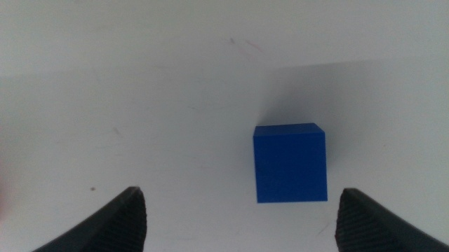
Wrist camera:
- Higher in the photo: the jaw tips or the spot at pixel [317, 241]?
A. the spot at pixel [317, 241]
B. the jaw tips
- B
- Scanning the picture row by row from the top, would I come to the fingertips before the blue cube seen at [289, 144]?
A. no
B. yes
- A
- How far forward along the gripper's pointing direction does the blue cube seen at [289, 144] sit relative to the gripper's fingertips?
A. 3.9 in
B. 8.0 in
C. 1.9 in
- A
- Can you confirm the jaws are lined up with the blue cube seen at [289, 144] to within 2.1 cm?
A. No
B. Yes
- A
